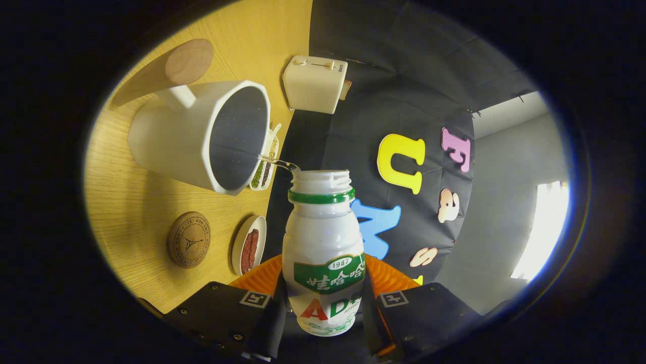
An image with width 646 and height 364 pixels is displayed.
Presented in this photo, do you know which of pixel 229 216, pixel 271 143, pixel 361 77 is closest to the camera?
pixel 229 216

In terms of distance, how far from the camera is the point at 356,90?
0.798 meters

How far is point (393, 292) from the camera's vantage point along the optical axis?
6.8 centimetres

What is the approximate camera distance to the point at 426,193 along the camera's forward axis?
855 mm

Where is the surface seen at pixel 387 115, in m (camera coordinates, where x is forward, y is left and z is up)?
(0.827, -0.347, 0.483)

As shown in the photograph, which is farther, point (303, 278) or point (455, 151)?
point (455, 151)

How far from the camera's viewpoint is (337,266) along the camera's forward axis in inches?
3.30

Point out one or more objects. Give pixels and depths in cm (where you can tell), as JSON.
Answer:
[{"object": "thin clear stream", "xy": [277, 163]}, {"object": "round cork coaster", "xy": [188, 239]}, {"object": "cream toaster", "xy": [314, 83], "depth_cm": 40.1}, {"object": "cup", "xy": [202, 136], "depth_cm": 4.6}, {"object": "small white dish", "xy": [238, 248], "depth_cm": 24.4}, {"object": "bottle", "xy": [323, 253], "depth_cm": 8.4}]

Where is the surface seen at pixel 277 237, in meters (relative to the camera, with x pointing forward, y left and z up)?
(0.750, 0.246, -0.276)

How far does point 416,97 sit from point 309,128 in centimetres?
78.6

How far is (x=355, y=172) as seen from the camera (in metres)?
0.797

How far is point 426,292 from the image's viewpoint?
6.0cm

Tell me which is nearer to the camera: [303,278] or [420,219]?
[303,278]

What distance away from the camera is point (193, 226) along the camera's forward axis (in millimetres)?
145

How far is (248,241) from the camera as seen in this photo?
0.977 feet

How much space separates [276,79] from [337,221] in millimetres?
500

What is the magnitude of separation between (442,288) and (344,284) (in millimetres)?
61

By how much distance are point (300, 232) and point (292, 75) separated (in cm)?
50.8
